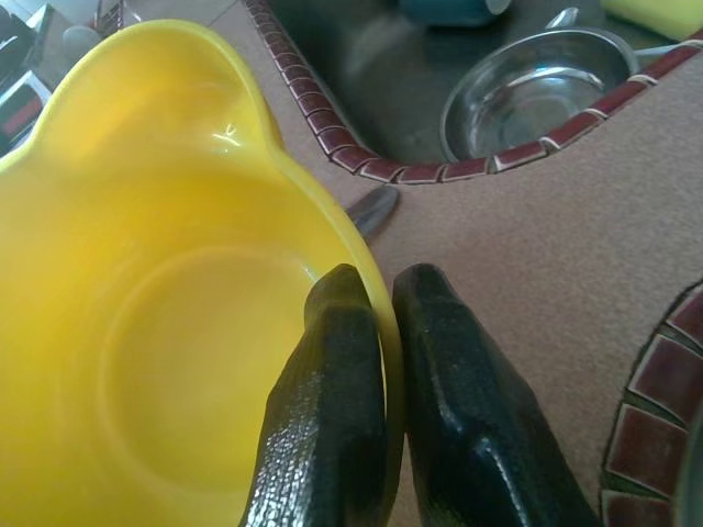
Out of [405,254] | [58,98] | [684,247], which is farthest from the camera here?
[405,254]

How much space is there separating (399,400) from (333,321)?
0.66 inches

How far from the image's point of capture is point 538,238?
0.152 m

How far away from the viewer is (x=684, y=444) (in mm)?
119

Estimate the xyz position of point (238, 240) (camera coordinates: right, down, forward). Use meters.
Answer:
(-0.035, -0.005, 0.139)

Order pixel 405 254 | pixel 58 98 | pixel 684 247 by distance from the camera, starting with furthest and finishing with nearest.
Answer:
1. pixel 405 254
2. pixel 684 247
3. pixel 58 98

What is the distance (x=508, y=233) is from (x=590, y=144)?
45 millimetres

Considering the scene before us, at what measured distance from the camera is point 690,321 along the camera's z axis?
0.400 feet

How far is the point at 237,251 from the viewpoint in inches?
5.57

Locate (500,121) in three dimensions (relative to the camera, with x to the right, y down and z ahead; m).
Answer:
(0.125, -0.115, 0.371)

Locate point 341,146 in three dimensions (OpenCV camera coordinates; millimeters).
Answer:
(-5, -58, 231)

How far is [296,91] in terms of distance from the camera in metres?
0.268

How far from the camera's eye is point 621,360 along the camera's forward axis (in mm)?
124

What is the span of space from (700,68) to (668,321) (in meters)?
0.097

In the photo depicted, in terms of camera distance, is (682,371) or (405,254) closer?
(682,371)

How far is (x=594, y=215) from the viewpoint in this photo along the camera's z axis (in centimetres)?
14.7

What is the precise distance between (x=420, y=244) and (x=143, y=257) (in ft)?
0.326

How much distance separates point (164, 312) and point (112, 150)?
0.179 feet

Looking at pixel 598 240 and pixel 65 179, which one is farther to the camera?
pixel 598 240

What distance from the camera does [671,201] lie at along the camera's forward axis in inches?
5.43

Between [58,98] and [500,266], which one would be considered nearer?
[58,98]

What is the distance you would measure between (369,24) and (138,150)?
1.454ft

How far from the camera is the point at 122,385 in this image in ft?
0.470
